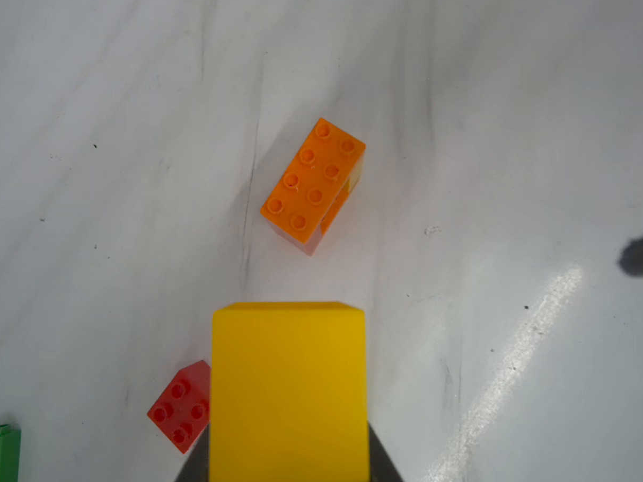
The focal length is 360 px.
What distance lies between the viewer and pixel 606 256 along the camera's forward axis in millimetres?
247

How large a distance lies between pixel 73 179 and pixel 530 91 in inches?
13.72

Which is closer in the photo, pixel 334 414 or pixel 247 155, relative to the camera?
pixel 334 414

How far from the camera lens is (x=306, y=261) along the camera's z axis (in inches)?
9.92

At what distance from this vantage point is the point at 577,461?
0.229 meters

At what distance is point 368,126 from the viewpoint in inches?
10.46

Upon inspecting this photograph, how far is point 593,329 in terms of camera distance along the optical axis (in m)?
0.241

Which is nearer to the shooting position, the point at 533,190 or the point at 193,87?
the point at 533,190

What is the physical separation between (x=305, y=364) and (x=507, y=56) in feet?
0.927

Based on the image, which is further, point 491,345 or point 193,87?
point 193,87

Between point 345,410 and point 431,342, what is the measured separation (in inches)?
7.30

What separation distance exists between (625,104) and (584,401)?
7.36 inches

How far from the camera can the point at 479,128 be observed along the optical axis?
0.263 m

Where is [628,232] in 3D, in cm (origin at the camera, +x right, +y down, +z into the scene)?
(19.6, -0.5, 24.9)

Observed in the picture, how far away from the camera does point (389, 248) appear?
25.2cm

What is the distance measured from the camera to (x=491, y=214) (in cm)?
25.3

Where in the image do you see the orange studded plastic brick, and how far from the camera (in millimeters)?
[311,179], 201 millimeters

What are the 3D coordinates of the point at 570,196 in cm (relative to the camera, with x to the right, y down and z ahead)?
(16.4, -2.8, 25.4)
